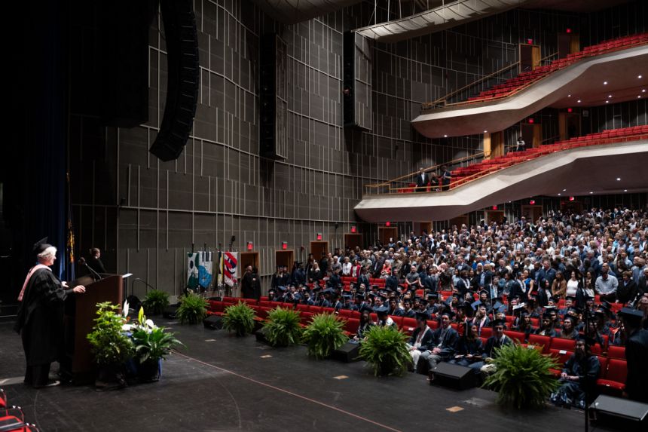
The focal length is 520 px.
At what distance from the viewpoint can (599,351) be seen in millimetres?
7422

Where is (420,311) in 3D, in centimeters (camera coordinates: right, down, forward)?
(178, 176, 952)

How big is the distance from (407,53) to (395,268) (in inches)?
604

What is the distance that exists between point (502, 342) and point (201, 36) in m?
13.3

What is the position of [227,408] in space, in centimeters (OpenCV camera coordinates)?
(-108, 215, 579)

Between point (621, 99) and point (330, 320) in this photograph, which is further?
point (621, 99)

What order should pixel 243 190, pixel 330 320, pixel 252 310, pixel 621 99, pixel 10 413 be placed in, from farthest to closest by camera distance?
pixel 621 99, pixel 243 190, pixel 252 310, pixel 330 320, pixel 10 413

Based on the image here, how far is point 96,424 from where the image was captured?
5047 mm

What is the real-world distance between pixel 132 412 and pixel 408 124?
2441cm

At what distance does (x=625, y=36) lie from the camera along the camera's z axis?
95.2 feet

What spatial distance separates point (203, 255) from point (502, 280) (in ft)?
29.3

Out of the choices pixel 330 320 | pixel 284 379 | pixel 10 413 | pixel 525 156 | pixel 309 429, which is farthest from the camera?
pixel 525 156

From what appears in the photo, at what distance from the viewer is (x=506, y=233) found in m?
18.6

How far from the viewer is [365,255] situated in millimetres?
18938

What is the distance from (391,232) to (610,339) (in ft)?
63.3

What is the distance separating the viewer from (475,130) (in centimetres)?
2780

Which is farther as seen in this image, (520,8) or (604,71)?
(520,8)

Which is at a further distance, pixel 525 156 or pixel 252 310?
pixel 525 156

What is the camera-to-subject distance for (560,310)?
30.6 ft

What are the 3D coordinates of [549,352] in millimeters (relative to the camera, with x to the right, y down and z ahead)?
(3375, 2040, 7742)

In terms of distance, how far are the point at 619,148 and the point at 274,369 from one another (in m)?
19.7

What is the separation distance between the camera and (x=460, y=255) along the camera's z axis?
48.3 feet

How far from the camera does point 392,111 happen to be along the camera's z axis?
2695 centimetres
